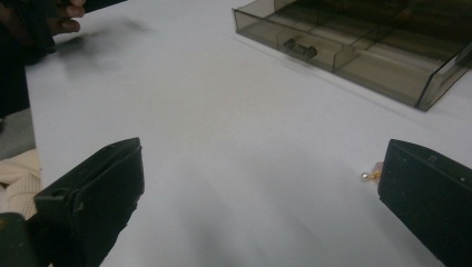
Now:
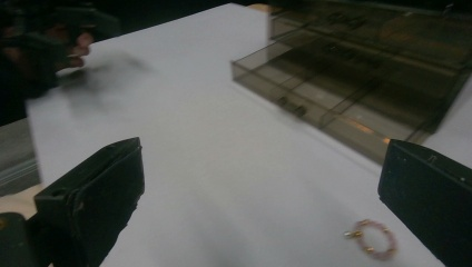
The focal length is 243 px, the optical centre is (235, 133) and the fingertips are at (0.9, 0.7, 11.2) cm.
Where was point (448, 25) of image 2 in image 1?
out of view
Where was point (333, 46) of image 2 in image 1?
out of view
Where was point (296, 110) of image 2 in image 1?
[306, 52]
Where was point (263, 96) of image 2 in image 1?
[268, 45]
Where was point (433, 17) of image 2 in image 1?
out of view
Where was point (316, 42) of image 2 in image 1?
out of view
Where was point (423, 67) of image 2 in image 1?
out of view
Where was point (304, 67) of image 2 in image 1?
[321, 8]
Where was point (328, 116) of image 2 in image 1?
[347, 53]
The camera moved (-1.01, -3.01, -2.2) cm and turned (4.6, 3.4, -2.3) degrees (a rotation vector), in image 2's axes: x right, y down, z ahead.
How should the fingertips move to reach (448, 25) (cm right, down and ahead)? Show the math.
Match in image 1: out of view, so can't triangulate
Depth ≈ 19.0 cm
Right of the camera ≈ 16.8 cm
Down from the camera ≈ -8.5 cm
From the fingertips = (right, down, depth) − fingertips = (16.8, -8.5, 19.0) − (0.9, 0.7, 11.2) = (15.9, -9.2, 7.8) cm
Between the fingers? no
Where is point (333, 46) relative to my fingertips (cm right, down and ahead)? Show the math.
Match in image 1: out of view, so can't triangulate
Depth ≈ 27.6 cm
Right of the camera = (x − centre x) × depth ÷ focal length = (333 − 235) × 27.6 ÷ 243 = 11.1 cm
Down from the camera = (y − centre y) × depth ÷ focal length = (46 − 133) × 27.6 ÷ 243 = -9.9 cm
From the fingertips = (right, down, depth) − fingertips = (11.1, -9.9, 27.6) − (0.9, 0.7, 11.2) = (10.2, -10.6, 16.4) cm
Between the fingers? no
